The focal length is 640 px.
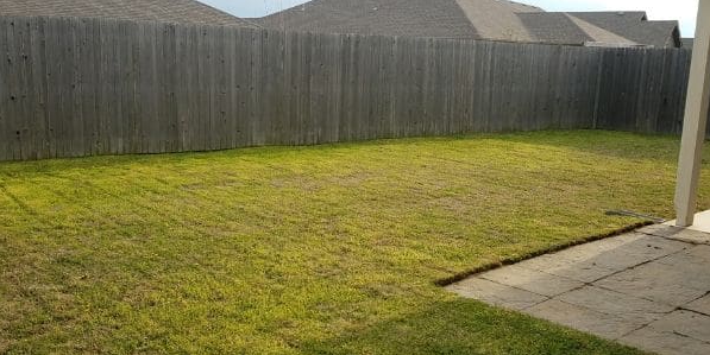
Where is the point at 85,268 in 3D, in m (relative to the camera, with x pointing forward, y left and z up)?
(3.90, 1.64, -0.56)

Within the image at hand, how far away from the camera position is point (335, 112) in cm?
1047

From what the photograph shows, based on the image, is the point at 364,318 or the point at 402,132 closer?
the point at 364,318

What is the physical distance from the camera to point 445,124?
11983mm

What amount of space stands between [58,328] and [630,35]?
31713 mm

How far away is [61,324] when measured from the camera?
3.10 meters

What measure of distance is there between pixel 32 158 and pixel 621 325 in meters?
6.88

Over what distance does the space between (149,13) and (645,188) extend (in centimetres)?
1005

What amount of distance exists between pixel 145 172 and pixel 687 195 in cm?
546

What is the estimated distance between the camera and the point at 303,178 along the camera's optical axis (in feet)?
23.5

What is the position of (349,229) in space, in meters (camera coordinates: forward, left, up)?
(5.02, 0.05, -0.41)

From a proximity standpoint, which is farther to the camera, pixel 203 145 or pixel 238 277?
pixel 203 145

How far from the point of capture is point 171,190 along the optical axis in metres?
6.28

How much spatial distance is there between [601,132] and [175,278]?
11.8 meters

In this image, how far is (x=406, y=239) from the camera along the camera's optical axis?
481 cm

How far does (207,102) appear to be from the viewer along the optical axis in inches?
354

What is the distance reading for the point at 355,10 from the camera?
24.2 metres

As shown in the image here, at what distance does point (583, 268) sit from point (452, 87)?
8006 millimetres

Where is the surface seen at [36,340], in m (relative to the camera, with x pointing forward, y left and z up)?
(2.93, 1.45, -0.74)

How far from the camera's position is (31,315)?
3201 mm

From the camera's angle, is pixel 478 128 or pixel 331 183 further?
pixel 478 128

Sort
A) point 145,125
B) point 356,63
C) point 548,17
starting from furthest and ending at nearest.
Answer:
point 548,17 > point 356,63 > point 145,125

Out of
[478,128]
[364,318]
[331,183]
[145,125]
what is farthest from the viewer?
[478,128]
